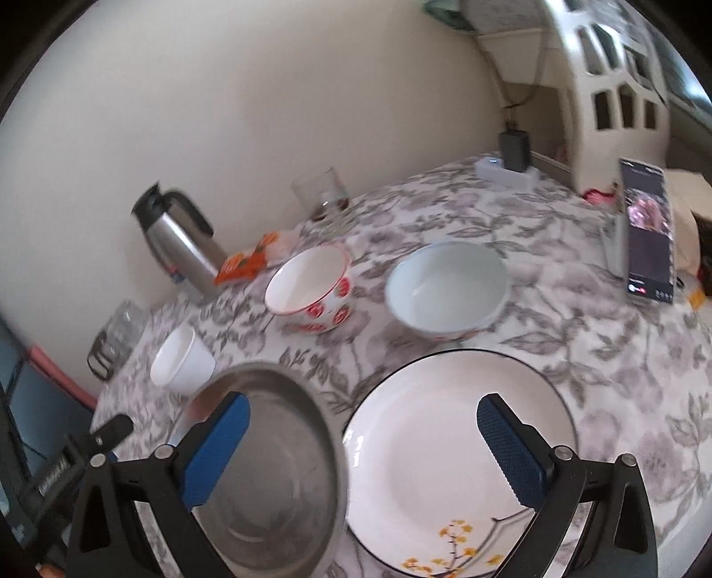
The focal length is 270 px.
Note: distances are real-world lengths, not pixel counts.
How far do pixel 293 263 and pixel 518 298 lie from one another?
27.9cm

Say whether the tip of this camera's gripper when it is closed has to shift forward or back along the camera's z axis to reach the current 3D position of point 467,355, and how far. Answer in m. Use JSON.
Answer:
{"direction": "forward", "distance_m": 0.081}

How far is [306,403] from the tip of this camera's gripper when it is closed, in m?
0.099

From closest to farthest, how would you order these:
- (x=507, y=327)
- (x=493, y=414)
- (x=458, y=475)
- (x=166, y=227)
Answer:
1. (x=493, y=414)
2. (x=458, y=475)
3. (x=507, y=327)
4. (x=166, y=227)

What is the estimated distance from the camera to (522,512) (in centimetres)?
13.3

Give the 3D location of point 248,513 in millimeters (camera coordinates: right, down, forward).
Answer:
(-103, 184, 186)

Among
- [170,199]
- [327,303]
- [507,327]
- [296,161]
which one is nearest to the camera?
[507,327]

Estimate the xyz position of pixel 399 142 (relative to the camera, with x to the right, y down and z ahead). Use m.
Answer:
(0.082, -0.365, 0.498)

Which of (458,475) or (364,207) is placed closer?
(458,475)

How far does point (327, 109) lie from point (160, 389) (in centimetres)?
63.5

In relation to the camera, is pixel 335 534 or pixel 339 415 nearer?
pixel 335 534

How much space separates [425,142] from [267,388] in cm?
56.1

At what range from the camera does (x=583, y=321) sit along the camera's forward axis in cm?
20.1

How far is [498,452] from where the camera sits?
8.3 centimetres

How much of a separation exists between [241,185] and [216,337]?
33.9cm

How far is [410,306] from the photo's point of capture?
269 millimetres

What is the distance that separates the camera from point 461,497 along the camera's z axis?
16.2cm

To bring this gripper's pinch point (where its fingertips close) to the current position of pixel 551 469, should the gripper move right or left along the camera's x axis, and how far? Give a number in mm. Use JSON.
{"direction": "right", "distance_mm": 53}

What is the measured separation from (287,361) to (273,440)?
0.373ft

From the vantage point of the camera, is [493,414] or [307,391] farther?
[307,391]

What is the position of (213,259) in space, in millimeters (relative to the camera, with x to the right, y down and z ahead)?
(-300, -110, 492)

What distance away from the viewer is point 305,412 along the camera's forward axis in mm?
217

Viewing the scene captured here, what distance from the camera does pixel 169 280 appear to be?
2.102ft

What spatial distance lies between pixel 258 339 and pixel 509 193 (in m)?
0.454

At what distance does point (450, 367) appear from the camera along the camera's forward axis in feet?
0.710

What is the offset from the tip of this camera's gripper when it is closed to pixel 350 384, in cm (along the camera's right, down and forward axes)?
(-1.2, 3.5, 14.0)

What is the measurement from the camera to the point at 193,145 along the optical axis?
0.427 meters
